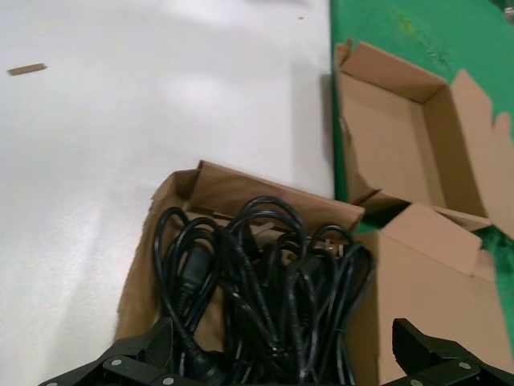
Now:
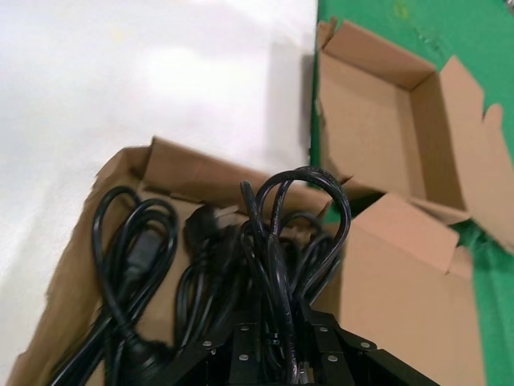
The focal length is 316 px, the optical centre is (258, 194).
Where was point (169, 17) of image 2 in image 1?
[197, 46]
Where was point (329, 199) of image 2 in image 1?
[360, 211]
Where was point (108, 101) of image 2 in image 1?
[149, 128]
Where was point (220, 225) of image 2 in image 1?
[259, 242]
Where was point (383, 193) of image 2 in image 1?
[409, 203]
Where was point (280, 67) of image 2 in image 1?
[301, 87]
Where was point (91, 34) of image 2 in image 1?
[130, 66]
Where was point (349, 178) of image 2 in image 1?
[377, 190]
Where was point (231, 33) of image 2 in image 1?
[254, 58]
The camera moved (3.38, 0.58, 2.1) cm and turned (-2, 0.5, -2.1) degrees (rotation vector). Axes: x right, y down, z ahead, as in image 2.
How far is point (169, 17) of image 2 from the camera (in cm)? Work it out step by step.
In image 1: (197, 46)
Lens distortion: small
Without the rotation = (197, 46) rotated by (2, -0.5, 2.1) degrees = (199, 30)
Shift in x = 199 - 169 = 30 px
Pixels from centre = 199 - 258 = -59 px
Depth = (focal length × move right - pixels from centre × move ahead) / shift = (316 × 3.38 - (-59) × 2.1) / 30 = (1068.08 - (-123.9)) / 30 = 1191.98 / 30 = 39.7 cm
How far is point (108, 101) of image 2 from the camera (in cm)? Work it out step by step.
In image 1: (149, 128)
Lens distortion: small
Without the rotation = (149, 128) rotated by (2, -0.5, 2.1) degrees = (148, 112)
Shift in x = 148 - 108 = 40 px
Pixels from centre = 148 - 258 = -110 px
Depth = (focal length × move right - pixels from centre × move ahead) / shift = (316 × 3.38 - (-110) × 2.1) / 40 = (1068.08 - (-231)) / 40 = 1299.08 / 40 = 32.5 cm
